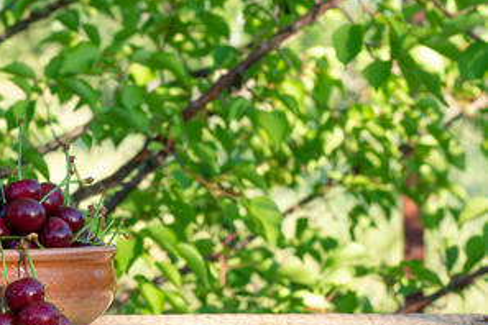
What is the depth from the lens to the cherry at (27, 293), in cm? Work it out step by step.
Opposite edges: (4, 303), (43, 285)
Physical span across the view ≈ 3.1 cm
Apparent span = sqrt((43 - 4)^2 + (303 - 285)^2) = 43 px
Focal length ≈ 1890 px
Distance = focal length * physical span / apparent span = 1890 * 3.1 / 43 = 136.3 cm
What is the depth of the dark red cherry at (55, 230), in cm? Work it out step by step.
Opposite edges: (38, 235), (73, 235)
Physical span across the view ≈ 2.7 cm
Apparent span = 73 - 38 = 35 px
Distance = focal length * physical span / apparent span = 1890 * 2.7 / 35 = 145.8 cm
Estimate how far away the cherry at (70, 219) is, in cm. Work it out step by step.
Opposite edges: (59, 207), (81, 228)
Physical span across the view ≈ 2.4 cm
Apparent span = sqrt((81 - 59)^2 + (228 - 207)^2) = 30 px
Distance = focal length * physical span / apparent span = 1890 * 2.4 / 30 = 151.2 cm
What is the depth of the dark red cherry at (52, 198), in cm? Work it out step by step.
Opposite edges: (48, 182), (51, 215)
Physical span across the view ≈ 2.6 cm
Apparent span = sqrt((51 - 48)^2 + (215 - 182)^2) = 33 px
Distance = focal length * physical span / apparent span = 1890 * 2.6 / 33 = 148.9 cm
